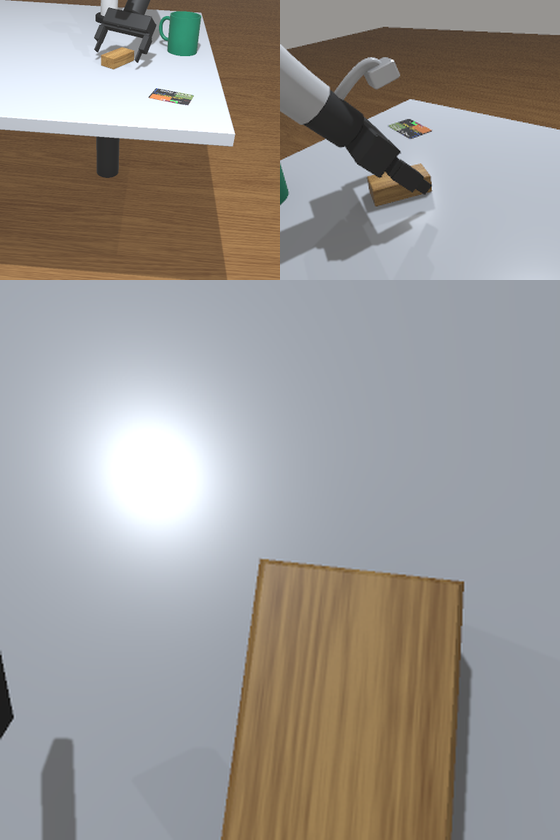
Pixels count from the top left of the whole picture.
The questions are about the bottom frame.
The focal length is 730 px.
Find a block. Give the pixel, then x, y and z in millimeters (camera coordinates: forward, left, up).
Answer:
(345, 736), at (129, -12, -31)

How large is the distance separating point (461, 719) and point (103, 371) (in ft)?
0.39

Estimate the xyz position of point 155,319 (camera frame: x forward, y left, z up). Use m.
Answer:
(0.189, 0.032, 0.061)

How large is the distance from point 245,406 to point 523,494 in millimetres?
71

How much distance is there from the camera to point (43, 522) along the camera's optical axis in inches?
6.78

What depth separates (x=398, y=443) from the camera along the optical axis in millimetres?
177

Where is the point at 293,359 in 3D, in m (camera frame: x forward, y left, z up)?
(0.184, -0.004, 0.050)

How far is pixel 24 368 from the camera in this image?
185 mm

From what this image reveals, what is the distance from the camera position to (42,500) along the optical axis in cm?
17.4

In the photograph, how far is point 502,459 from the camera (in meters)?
0.17

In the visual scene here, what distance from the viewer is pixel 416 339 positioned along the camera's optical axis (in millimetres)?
186

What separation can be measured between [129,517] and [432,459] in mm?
73

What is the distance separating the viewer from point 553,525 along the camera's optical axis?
6.68 inches

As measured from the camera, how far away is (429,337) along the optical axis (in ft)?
0.61

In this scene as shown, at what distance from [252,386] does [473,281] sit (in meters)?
0.07
